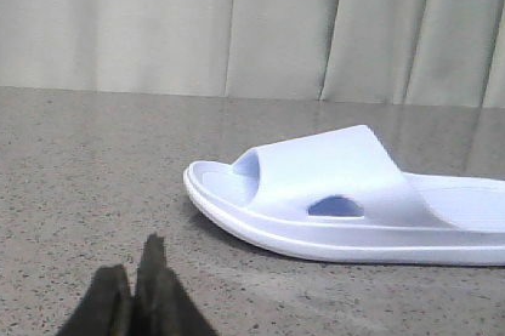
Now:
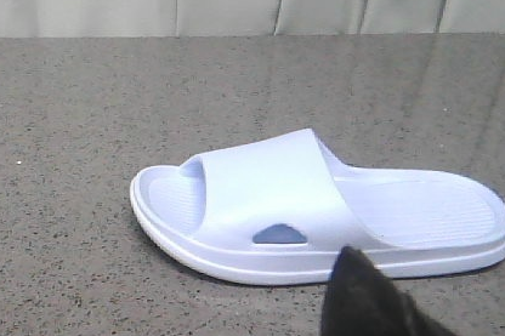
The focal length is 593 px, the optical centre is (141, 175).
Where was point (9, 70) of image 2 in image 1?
[67, 109]
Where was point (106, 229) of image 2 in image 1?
[157, 213]
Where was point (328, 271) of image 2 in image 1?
[386, 248]
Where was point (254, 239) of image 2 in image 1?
[309, 210]
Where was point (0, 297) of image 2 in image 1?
[54, 251]
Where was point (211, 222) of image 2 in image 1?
[266, 193]
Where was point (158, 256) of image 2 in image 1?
[210, 234]
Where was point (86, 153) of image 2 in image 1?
[139, 164]
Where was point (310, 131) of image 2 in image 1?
[365, 127]
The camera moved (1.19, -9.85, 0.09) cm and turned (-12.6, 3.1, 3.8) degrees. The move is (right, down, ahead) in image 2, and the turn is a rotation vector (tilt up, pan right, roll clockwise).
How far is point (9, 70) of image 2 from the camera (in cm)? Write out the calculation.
Same point in image 1: (67, 109)
Lens distortion: small
With the camera's turn undone = (67, 109) rotated by (12.6, -3.1, -3.8) degrees = (21, -23)
Parallax in y = -23 − 70 = -93 px
Pixels from centre = -23 − 175 = -198 px
Depth = (focal length × move down − pixels from centre × move ahead) / parallax = (593 × (-9.85) − (-198) × 0.09) / (-93) = (-5841.05 − (-17.82)) / (-93) = -5823.23 / (-93) = 62.6 cm
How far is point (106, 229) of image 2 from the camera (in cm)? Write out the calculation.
Same point in image 1: (157, 213)
Lens distortion: small
With the camera's turn undone = (157, 213) rotated by (12.6, -3.1, -3.8) degrees = (123, 82)
Parallax in y = 82 − 229 = -147 px
Pixels from centre = 82 − 175 = -93 px
Depth = (focal length × move down − pixels from centre × move ahead) / parallax = (593 × (-9.85) − (-93) × 0.09) / (-147) = (-5841.05 − (-8.37)) / (-147) = -5832.68 / (-147) = 39.7 cm
